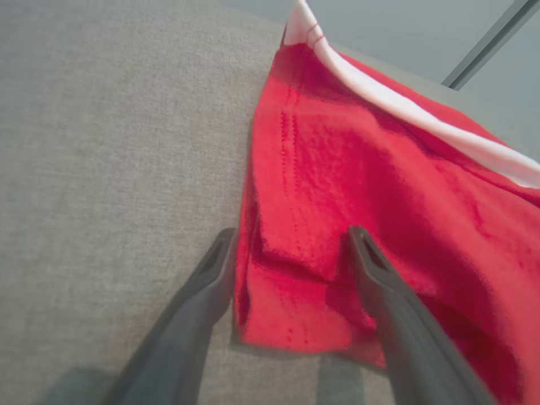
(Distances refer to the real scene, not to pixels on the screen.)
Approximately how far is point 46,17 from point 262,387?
0.184 meters

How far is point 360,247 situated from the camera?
0.292 feet

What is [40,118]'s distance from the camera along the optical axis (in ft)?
0.344

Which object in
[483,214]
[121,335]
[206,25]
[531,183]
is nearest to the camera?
[121,335]

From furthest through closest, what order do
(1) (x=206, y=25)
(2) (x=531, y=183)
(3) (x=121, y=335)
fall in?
(1) (x=206, y=25)
(2) (x=531, y=183)
(3) (x=121, y=335)

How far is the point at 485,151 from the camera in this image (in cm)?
13.9

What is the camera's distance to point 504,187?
0.142m

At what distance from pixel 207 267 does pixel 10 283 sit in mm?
51

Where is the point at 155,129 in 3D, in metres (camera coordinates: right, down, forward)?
(-0.046, -0.030, 0.118)

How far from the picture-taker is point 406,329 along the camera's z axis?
0.061 m

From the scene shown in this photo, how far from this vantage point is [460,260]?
0.291 ft

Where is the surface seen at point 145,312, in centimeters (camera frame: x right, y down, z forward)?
(-3.6, 3.2, 8.2)

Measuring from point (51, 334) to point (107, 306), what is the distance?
0.014 m

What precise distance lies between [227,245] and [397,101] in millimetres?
112

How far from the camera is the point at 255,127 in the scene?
0.126 meters

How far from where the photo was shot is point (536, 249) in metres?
0.111

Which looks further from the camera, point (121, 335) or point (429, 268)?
point (429, 268)

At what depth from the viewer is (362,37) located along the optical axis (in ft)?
1.685

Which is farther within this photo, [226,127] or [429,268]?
[226,127]

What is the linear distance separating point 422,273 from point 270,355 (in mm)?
64

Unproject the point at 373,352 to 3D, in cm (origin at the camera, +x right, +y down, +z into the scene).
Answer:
(3.7, 5.4, 9.2)

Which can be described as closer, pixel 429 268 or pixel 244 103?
pixel 429 268

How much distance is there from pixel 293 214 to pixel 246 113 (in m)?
0.064
